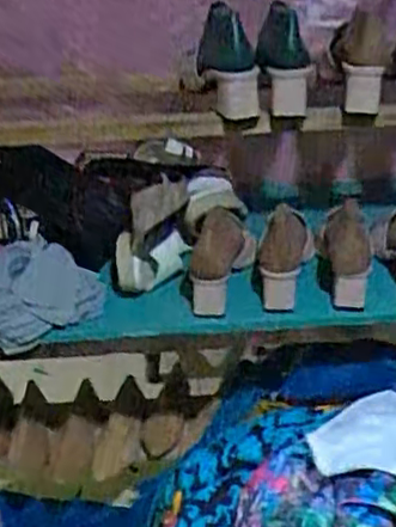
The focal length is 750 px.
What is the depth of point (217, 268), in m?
1.054
